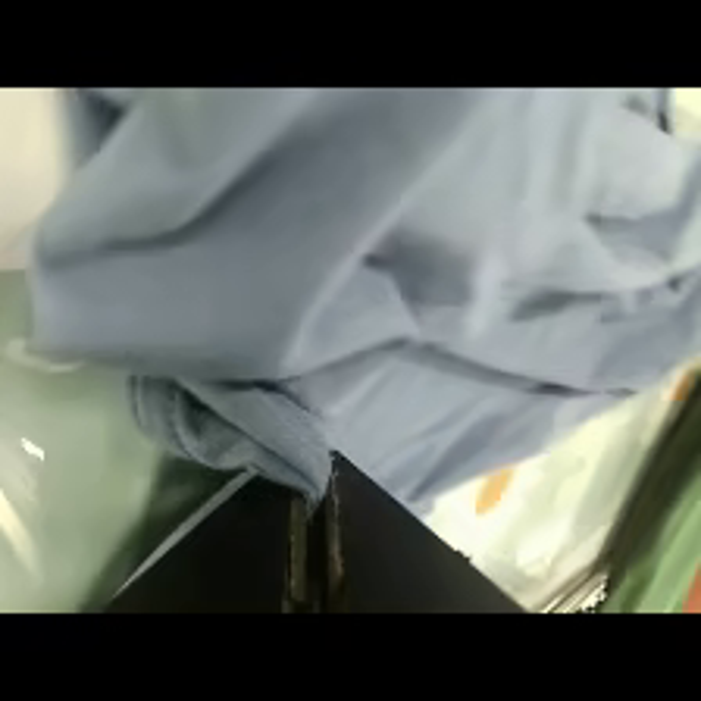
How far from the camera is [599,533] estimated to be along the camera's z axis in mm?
631

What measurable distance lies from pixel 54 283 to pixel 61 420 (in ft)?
0.105

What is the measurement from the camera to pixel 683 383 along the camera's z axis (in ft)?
2.026

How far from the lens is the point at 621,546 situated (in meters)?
0.705

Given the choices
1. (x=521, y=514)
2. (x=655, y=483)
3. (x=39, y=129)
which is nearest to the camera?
(x=39, y=129)

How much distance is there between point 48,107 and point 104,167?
16mm

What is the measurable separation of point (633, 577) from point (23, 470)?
2.203ft

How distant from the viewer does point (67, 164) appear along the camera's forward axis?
141 mm

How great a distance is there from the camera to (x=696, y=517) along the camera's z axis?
0.696m

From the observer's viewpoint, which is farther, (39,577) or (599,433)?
(599,433)

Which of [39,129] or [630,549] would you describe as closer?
[39,129]

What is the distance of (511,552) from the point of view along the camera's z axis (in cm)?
46.6

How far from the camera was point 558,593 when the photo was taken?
61.4 cm

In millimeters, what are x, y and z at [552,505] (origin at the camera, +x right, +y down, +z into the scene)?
(147, 93, 489)

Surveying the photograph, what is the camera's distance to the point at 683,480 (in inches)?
26.38

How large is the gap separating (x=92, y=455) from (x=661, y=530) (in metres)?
0.641

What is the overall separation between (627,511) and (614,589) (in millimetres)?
87

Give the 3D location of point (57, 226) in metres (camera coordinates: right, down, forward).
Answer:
(-0.052, -0.026, 0.145)

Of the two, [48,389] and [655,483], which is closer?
[48,389]

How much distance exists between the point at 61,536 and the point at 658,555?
2.135 ft

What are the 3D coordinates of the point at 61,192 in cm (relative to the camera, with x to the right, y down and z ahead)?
(-5.0, -3.2, 14.3)

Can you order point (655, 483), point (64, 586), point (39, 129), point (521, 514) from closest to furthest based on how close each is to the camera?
point (39, 129) → point (64, 586) → point (521, 514) → point (655, 483)

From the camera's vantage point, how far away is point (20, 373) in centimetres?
15.2
